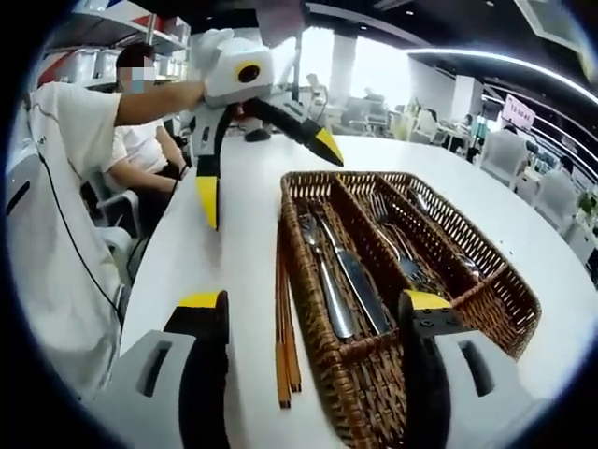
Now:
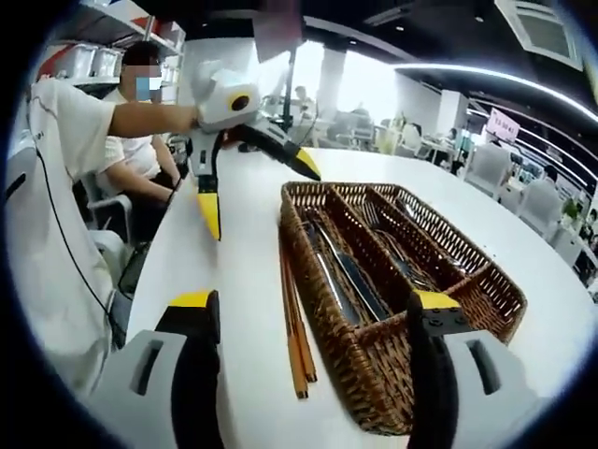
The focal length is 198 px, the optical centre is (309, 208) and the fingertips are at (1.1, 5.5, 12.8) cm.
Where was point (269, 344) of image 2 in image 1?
[260, 348]
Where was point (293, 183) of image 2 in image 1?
[294, 174]
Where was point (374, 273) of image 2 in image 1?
[377, 274]
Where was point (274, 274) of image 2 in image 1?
[270, 273]
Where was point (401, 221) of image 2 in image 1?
[411, 213]
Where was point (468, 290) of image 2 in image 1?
[480, 293]
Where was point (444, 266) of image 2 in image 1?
[456, 266]
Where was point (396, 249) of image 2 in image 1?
[405, 245]
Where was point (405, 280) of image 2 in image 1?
[407, 282]
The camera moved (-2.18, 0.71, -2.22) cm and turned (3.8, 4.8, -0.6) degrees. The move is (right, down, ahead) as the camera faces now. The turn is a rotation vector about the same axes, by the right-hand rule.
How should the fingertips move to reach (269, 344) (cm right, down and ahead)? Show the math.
Match in image 1: (260, 348)
Lens distortion: too large to triangulate
Depth ≈ 14.3 cm
Right of the camera ≈ -3.5 cm
Down from the camera ≈ 12.0 cm
Offset = (right, down, depth) - fingertips = (-3.5, 12.0, 14.3) - (1.1, 5.5, 12.8) = (-4.6, 6.5, 1.5) cm
If I closed now, would that point be between the fingertips? no
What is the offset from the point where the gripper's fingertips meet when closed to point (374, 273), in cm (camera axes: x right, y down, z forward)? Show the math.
Match in image 1: (377, 274)
Lens distortion: small
Without the rotation = (377, 274) rotated by (-3.8, -4.8, 0.6) degrees = (360, 288)
Parallax in y = 288 - 273 = 15 px
Pixels from centre = 288 - 208 = 80 px
Depth = (focal length * move down - pixels from centre * move ahead) / parallax = (198 * 0.71 - 80 * (-2.22)) / 15 = (140.58 - (-177.6)) / 15 = 318.18 / 15 = 21.2 cm
Right of the camera ≈ 7.5 cm
Down from the camera ≈ 7.5 cm
Offset = (right, down, depth) - fingertips = (7.5, 7.5, 21.2) - (1.1, 5.5, 12.8) = (6.4, 2.0, 8.4) cm
If I closed now, would that point be between the fingertips? no
